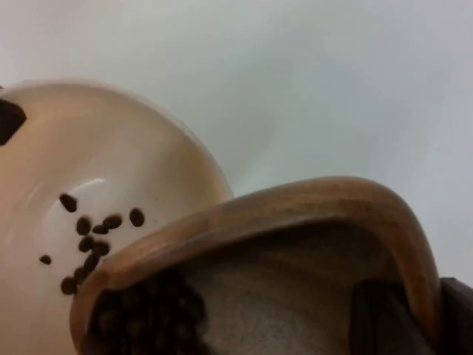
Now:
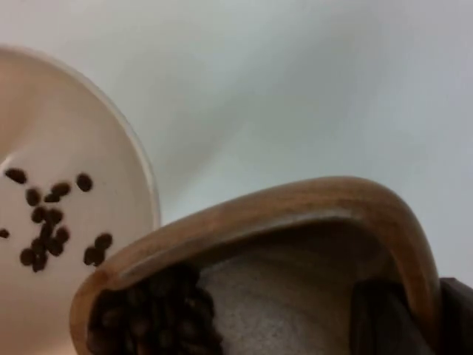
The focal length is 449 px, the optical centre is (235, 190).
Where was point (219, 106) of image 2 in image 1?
[241, 140]
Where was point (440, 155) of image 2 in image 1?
[431, 202]
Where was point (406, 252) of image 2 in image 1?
on the gripper
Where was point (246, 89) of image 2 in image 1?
[267, 127]
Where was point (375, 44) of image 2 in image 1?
[382, 100]
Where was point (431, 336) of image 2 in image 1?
on the gripper
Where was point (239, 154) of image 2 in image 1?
[256, 186]
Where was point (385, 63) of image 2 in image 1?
[389, 117]
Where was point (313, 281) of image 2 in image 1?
moved
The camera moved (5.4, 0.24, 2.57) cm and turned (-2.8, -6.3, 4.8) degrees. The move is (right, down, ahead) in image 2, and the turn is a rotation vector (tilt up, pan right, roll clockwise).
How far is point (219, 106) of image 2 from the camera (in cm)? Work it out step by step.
In image 1: (241, 140)
Lens distortion: small
Without the rotation = (241, 140) rotated by (2.8, 6.3, -4.8) degrees = (286, 115)
Disparity in x = 286 - 219 = 67 px
Pixels from centre = 286 - 235 = 51 px
Depth = (focal length * move right - pixels from centre * move ahead) / disparity = (449 * 5.4 - 51 * 2.57) / 67 = (2424.6 - 131.07) / 67 = 2293.53 / 67 = 34.2 cm
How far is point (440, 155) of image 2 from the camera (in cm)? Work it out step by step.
In image 1: (431, 202)
Lens distortion: small
Without the rotation = (431, 202) rotated by (2.8, 6.3, -4.8) degrees = (493, 161)
Disparity in x = 493 - 440 = 53 px
Pixels from centre = 493 - 235 = 258 px
Depth = (focal length * move right - pixels from centre * move ahead) / disparity = (449 * 5.4 - 258 * 2.57) / 53 = (2424.6 - 663.06) / 53 = 1761.54 / 53 = 33.2 cm
